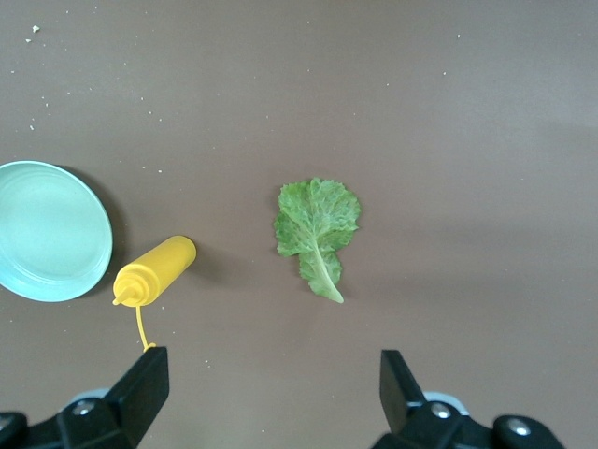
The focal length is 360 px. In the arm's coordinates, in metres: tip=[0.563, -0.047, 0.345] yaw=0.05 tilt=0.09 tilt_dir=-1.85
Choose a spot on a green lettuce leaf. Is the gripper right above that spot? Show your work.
Green lettuce leaf: pixel (314, 224)
Going straight down, the gripper lands at: (297, 223)
Error right in the picture ≈ 0.023 m
Error up in the picture ≈ -0.002 m
Picture right, in the arm's axes = (cos(yaw), sin(yaw)) = (cos(0.05), sin(0.05)) = (0.999, 0.050)
Picture up, in the arm's axes = (-sin(yaw), cos(yaw)) = (-0.050, 0.999)
Move = error right · picture right + error up · picture up = 0.023 · (0.999, 0.050) + (-0.002) · (-0.050, 0.999) = (0.023, -0.001) m
Target = tip + move = (0.563, -0.047) + (0.023, -0.001) = (0.586, -0.048) m
Distance to move = √(0.023² + (-0.001)²) = 0.023 m
Lined up (within 0.02 m)? 0.023 ≥ 0.02, so no
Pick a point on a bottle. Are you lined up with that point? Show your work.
Bottle: pixel (142, 280)
Going straight down, the gripper lands at: (297, 223)
Error right in the picture ≈ -0.156 m
Error up in the picture ≈ -0.034 m
Picture right, in the arm's axes = (cos(yaw), sin(yaw)) = (cos(0.05), sin(0.05)) = (0.999, 0.050)
Picture up, in the arm's axes = (-sin(yaw), cos(yaw)) = (-0.050, 0.999)
Move = error right · picture right + error up · picture up = -0.156 · (0.999, 0.050) + (-0.034) · (-0.050, 0.999) = (-0.154, -0.042) m
Target = tip + move = (0.563, -0.047) + (-0.154, -0.042) = (0.409, -0.089) m
Distance to move = √((-0.154)² + (-0.042)²) = 0.160 m
Lined up (within 0.02 m)? 0.160 ≥ 0.02, so no
